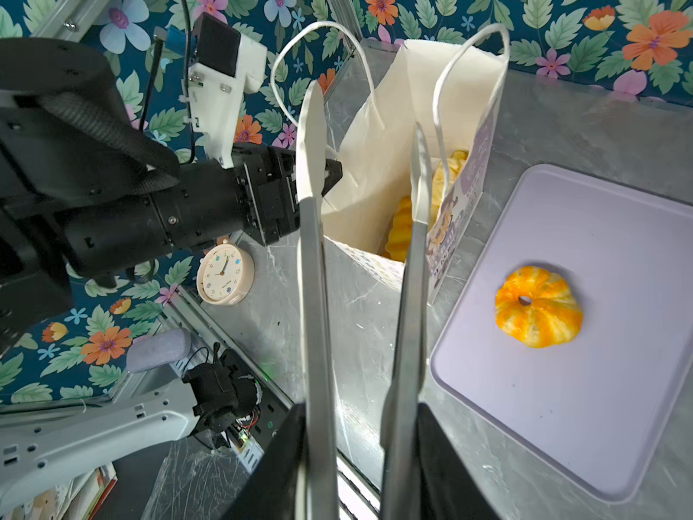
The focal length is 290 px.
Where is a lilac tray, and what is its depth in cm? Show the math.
Position in the image: (582, 398)
Edges: (524, 446), (635, 190)
Apparent span = √((635 - 524)² + (446 - 190)²) = 279 px
Real span ≈ 38.7 cm
Distance = focal length × real span / apparent span = 290 × 38.7 / 279 = 40.2 cm
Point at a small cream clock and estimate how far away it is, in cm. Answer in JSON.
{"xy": [227, 268], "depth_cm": 62.9}
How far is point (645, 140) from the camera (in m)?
0.456
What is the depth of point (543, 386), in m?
0.409
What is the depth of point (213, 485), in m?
0.522
